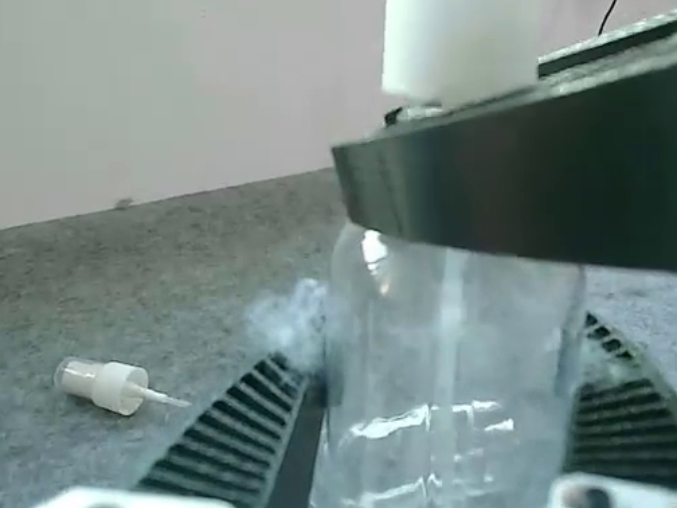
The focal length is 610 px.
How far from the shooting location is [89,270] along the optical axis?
0.417m

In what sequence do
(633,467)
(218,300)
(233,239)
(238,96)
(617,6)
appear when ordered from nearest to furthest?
(633,467), (218,300), (233,239), (238,96), (617,6)

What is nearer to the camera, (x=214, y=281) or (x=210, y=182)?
(x=214, y=281)

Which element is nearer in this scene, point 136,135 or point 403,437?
point 403,437

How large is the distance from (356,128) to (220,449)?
1.826ft

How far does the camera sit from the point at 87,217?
0.484 metres

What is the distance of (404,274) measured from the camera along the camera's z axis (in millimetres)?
99

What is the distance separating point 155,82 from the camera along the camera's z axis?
47.5cm

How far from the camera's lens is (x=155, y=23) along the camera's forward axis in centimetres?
45.6

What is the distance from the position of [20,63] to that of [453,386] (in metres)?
0.415

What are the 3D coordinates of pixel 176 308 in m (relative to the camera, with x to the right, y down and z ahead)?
(-0.101, 0.034, 0.388)

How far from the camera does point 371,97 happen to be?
0.624m

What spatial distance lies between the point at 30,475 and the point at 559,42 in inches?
30.46

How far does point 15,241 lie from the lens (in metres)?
0.440

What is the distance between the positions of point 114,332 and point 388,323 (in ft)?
0.968

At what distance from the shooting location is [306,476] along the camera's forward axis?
107 mm

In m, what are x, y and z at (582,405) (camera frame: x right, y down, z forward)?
(0.039, 0.024, 0.096)
